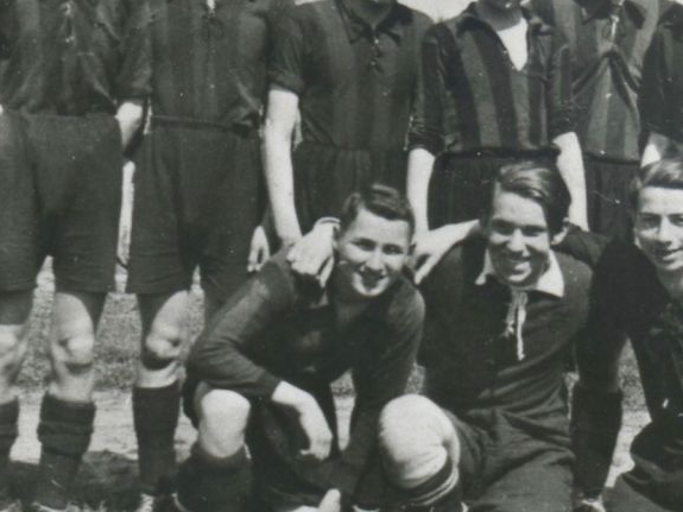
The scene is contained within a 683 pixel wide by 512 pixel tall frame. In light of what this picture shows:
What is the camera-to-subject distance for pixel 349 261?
3.85m

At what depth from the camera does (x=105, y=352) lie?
8046 mm

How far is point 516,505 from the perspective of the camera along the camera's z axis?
4007 millimetres

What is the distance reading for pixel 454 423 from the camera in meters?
4.05

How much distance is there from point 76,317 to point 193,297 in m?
7.24

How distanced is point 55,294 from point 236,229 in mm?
687

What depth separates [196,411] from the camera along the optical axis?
402cm

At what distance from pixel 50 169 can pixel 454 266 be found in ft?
4.82

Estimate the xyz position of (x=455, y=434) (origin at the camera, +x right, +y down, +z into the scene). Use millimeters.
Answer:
(382, 596, 3995)

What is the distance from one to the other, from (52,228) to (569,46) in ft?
6.76

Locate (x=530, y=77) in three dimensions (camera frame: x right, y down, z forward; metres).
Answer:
(0.70, -0.66, 4.36)

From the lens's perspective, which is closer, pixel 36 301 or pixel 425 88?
pixel 425 88

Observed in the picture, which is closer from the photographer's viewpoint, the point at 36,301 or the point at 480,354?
the point at 480,354

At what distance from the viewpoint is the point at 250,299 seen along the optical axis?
151 inches

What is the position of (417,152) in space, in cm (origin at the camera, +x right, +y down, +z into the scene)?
(28, -38, 440)

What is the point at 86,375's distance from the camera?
4.47m

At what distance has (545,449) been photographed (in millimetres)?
4109

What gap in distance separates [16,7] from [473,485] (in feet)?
7.65

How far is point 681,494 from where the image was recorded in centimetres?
384

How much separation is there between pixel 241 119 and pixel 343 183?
1.50 feet
